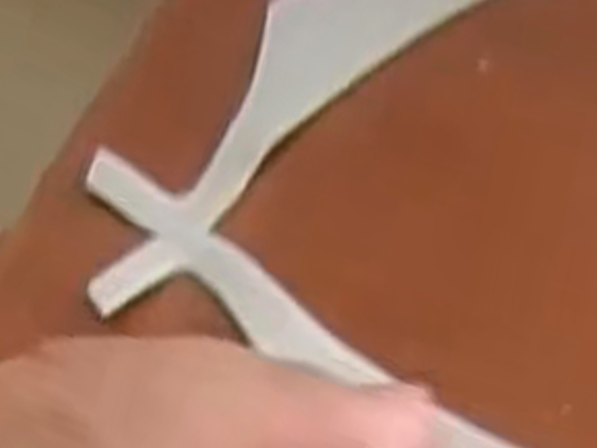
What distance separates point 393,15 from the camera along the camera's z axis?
1.995ft

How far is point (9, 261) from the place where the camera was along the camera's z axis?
0.543 m

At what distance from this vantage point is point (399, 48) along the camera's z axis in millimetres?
599

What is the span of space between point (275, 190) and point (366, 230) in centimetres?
3.4

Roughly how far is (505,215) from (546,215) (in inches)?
0.58

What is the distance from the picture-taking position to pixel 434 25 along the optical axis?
0.606 metres

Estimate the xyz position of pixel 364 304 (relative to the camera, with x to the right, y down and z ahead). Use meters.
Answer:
(0.021, 0.026, 0.537)

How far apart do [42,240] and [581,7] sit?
22.1 cm

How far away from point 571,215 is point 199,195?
127 mm

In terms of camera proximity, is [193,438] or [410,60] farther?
[410,60]

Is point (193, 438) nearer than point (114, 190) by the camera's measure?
Yes

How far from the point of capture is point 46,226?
0.542 metres

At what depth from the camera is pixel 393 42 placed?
0.600 m

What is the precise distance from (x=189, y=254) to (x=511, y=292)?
107 millimetres

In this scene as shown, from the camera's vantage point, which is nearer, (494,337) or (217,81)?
(494,337)

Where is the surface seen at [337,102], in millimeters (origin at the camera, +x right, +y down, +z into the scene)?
(14, -42, 582)

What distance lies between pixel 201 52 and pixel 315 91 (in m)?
0.055

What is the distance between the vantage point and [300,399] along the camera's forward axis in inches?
7.25

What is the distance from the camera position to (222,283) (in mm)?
525

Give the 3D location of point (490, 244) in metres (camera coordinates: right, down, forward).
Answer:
(0.064, 0.007, 0.558)

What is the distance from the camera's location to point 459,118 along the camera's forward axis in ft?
1.902

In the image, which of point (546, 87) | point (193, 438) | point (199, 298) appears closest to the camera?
point (193, 438)

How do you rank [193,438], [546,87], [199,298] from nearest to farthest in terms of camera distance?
[193,438]
[199,298]
[546,87]
